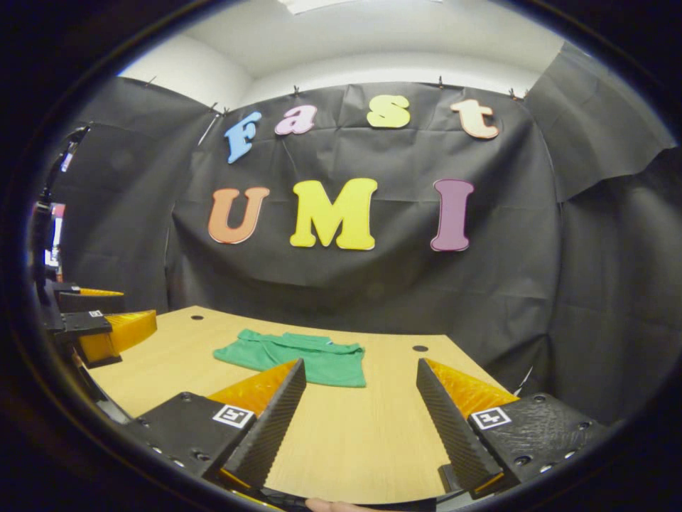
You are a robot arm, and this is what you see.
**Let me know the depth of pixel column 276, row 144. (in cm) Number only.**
98

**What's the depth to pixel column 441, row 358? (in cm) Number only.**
57

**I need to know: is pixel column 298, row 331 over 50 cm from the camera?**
yes

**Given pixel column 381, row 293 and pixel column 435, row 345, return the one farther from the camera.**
pixel column 381, row 293

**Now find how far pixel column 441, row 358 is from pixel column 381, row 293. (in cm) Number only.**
36

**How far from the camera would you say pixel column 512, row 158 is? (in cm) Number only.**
70

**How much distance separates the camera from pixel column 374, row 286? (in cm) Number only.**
85

